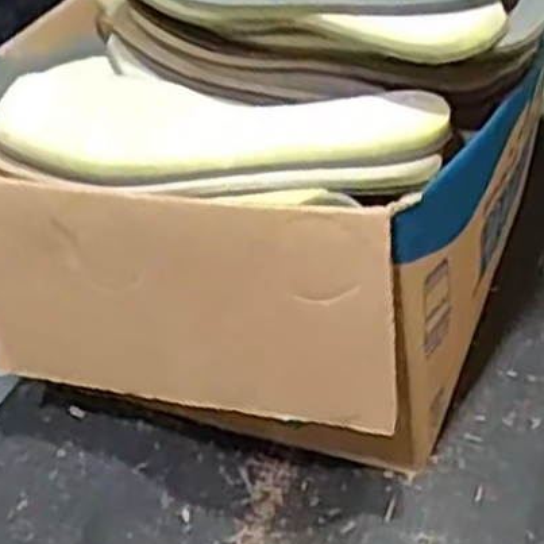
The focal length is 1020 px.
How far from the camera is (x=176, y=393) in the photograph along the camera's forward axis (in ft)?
1.733

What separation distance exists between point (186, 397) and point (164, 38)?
0.217 meters

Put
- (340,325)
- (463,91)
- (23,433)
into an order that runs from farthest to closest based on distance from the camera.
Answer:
(23,433) → (463,91) → (340,325)

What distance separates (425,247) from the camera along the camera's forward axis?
0.469 m

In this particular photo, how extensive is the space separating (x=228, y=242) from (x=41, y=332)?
0.131 m

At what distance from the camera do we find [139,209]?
477 millimetres

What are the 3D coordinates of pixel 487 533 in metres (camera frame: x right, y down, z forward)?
(0.108, 0.131, 0.513)

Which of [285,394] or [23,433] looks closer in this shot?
[285,394]

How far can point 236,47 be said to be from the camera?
0.576 metres

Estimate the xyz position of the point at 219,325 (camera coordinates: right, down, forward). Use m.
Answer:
(-0.026, 0.026, 0.498)

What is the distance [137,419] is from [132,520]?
0.208 feet

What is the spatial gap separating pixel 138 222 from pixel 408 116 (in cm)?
14.5

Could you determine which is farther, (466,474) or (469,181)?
(466,474)

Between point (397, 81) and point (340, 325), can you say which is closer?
point (340, 325)

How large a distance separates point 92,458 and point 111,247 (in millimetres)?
150

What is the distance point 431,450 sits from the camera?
1.828 ft

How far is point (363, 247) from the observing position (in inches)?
17.19

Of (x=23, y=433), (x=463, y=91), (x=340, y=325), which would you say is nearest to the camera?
(x=340, y=325)

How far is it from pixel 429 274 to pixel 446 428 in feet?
0.401

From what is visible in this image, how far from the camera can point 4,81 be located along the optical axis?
24.48 inches

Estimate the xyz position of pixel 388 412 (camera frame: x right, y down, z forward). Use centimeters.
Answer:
(5.5, 6.7, 48.7)

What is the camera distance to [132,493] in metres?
0.576

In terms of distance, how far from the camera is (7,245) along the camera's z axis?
20.48 inches
